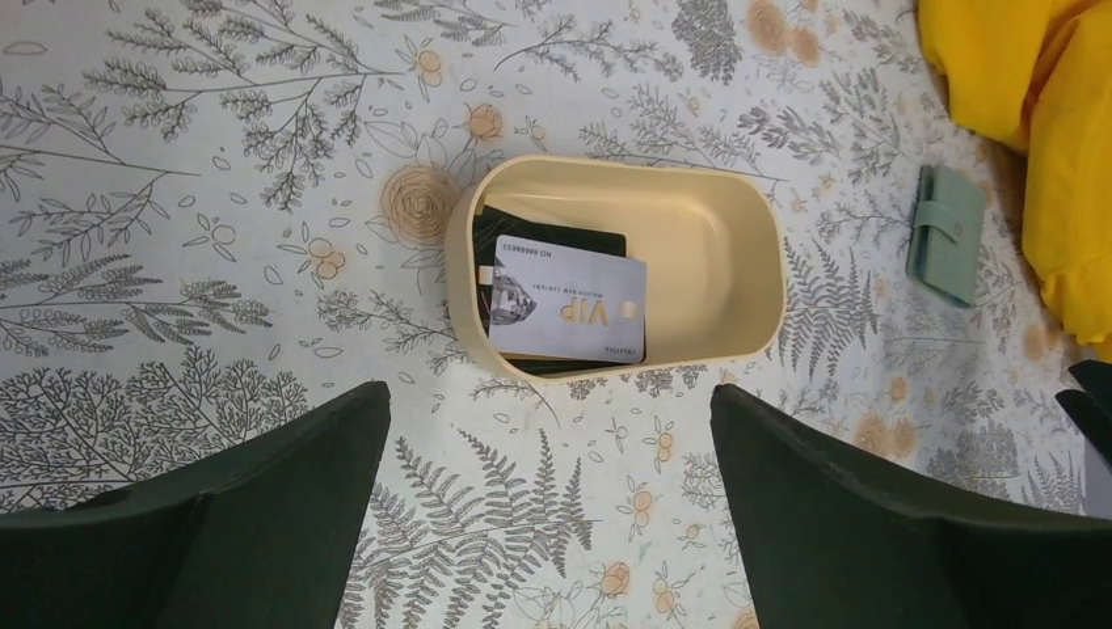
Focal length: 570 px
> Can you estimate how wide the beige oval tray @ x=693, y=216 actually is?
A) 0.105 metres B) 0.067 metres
A) 0.105 metres
